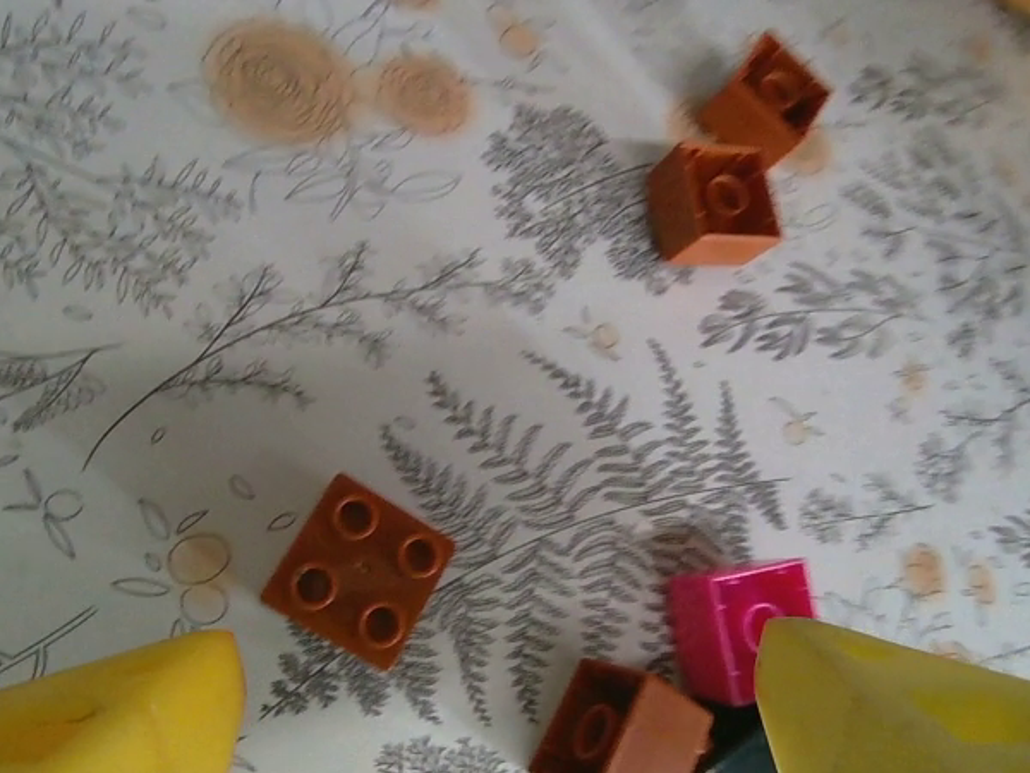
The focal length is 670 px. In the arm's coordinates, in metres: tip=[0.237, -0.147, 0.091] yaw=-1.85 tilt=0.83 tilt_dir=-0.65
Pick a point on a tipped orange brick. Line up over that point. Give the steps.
Tipped orange brick: at (620, 742)
Spot straight below the gripper: (408, 648)
Error right in the image ~ 0.044 m
Error up in the image ~ -0.020 m
Image right, in the arm's axes = (cos(yaw), sin(yaw)) = (cos(-1.85), sin(-1.85)) = (-0.276, -0.961)
Image up, in the arm's axes = (-sin(yaw), cos(yaw)) = (0.961, -0.276)
Move = error right * image right + error up * image up = 0.044 * (-0.276, -0.961) + (-0.020) * (0.961, -0.276) = (-0.031, -0.037) m
New position = tip + move = (0.237, -0.147) + (-0.031, -0.037) = (0.206, -0.184) m
Length of the move = sqrt((-0.031)**2 + (-0.037)**2) = 0.048 m
Lined up already (within 0.02 m)? 0.048 >= 0.02, so no
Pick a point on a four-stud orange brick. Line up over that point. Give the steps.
Four-stud orange brick: at (356, 567)
Spot straight below the gripper: (408, 648)
Error right in the image ~ -0.011 m
Error up in the image ~ 0.017 m
Image right, in the arm's axes = (cos(yaw), sin(yaw)) = (cos(-1.85), sin(-1.85)) = (-0.276, -0.961)
Image up, in the arm's axes = (-sin(yaw), cos(yaw)) = (0.961, -0.276)
Move = error right * image right + error up * image up = -0.011 * (-0.276, -0.961) + 0.017 * (0.961, -0.276) = (0.019, 0.006) m
New position = tip + move = (0.237, -0.147) + (0.019, 0.006) = (0.256, -0.141) m
Length of the move = sqrt(0.019**2 + 0.006**2) = 0.01992 m
Lined up already (within 0.02 m)? 0.01992 < 0.02, so yes
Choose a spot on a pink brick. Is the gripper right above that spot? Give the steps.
Pink brick: at (740, 627)
Spot straight below the gripper: (408, 648)
Error right in the image ~ 0.087 m
Error up in the image ~ 0.003 m
Image right, in the arm's axes = (cos(yaw), sin(yaw)) = (cos(-1.85), sin(-1.85)) = (-0.276, -0.961)
Image up, in the arm's axes = (-sin(yaw), cos(yaw)) = (0.961, -0.276)
Move = error right * image right + error up * image up = 0.087 * (-0.276, -0.961) + 0.003 * (0.961, -0.276) = (-0.021, -0.084) m
New position = tip + move = (0.237, -0.147) + (-0.021, -0.084) = (0.216, -0.231) m
Length of the move = sqrt((-0.021)**2 + (-0.084)**2) = 0.087 m
Lined up (within 0.02 m)? 0.087 >= 0.02, so no
